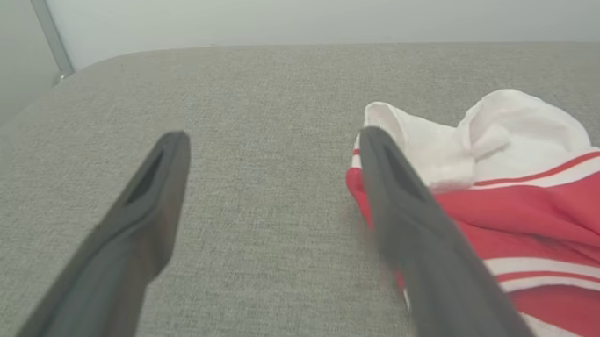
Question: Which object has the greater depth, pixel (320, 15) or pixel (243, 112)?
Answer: Pixel (320, 15) sits farther back.

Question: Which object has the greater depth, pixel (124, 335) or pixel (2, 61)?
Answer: Pixel (2, 61) sits farther back.

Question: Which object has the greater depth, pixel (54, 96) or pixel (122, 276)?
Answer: Pixel (54, 96) sits farther back.

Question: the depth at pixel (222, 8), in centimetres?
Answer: Roughly 64.5 cm from the viewpoint.

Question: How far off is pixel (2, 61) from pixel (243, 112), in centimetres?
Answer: Around 49.1 cm.

